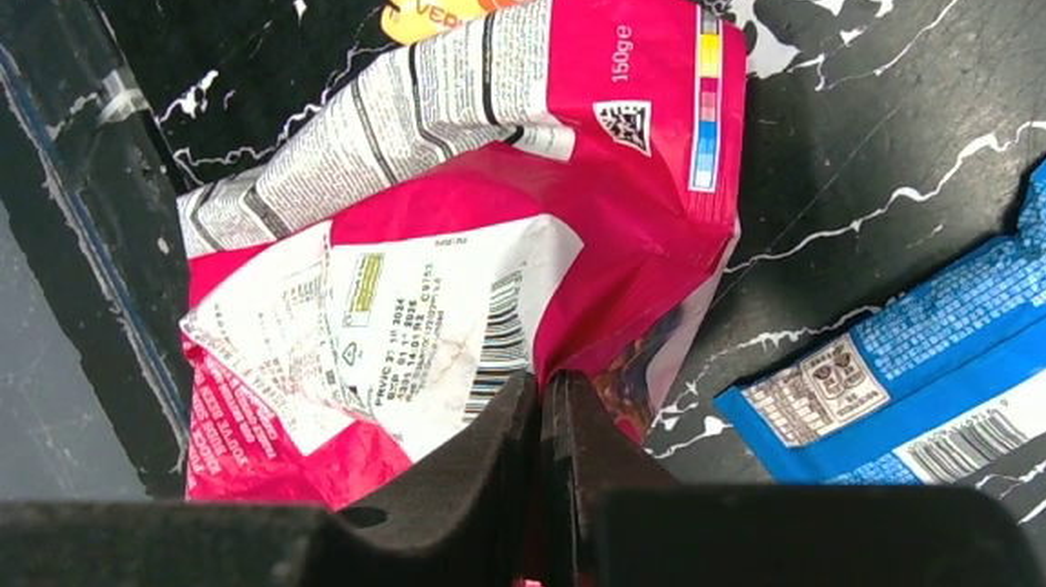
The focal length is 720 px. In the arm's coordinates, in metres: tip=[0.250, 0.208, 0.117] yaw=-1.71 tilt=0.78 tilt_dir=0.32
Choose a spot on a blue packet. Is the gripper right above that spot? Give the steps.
Blue packet: pixel (1041, 324)
Where the gripper would land: (544, 383)
Error right in the picture ≈ 0.103 m
Error up in the picture ≈ 0.005 m
Picture right, in the arm's axes = (cos(yaw), sin(yaw)) = (cos(-1.71), sin(-1.71)) = (-0.139, -0.990)
Picture up, in the arm's axes = (-sin(yaw), cos(yaw)) = (0.990, -0.139)
Move = error right × picture right + error up × picture up = 0.103 × (-0.139, -0.990) + 0.005 × (0.990, -0.139) = (-0.009, -0.103) m
Goal = tip + move = (0.250, 0.208) + (-0.009, -0.103) = (0.241, 0.105) m
Length of the move = √((-0.009)² + (-0.103)²) = 0.103 m
Lined up (within 0.02 m)? 0.103 ≥ 0.02, so no
